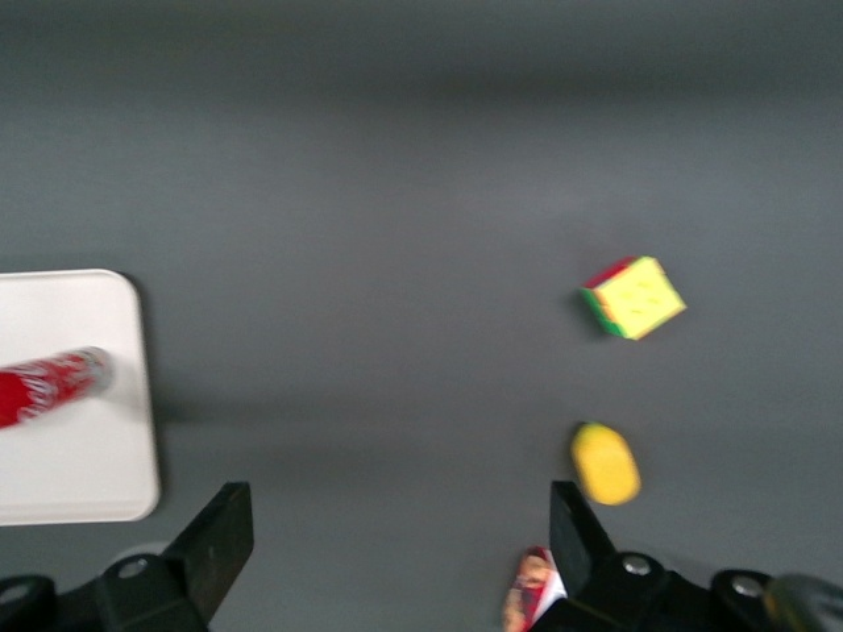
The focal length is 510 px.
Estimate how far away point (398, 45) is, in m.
0.493
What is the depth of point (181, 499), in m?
0.538
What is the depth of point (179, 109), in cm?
50.0
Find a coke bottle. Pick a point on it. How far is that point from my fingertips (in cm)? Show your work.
Where the fingertips would meet: at (395, 491), depth ~ 15.5 cm
Coke bottle: at (50, 386), depth ~ 43.6 cm
Ahead = object depth - fingertip depth = 43.6 - 15.5 = 28.1 cm
Right of the fingertips ~ -31.7 cm
Down from the fingertips ~ 0.7 cm
Total distance = sqrt(ahead**2 + right**2 + down**2) = sqrt(28.1**2 + (-31.7)**2 + 0.7**2) = 42.4 cm
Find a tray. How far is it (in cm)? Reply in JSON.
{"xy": [79, 461], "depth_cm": 53.2}
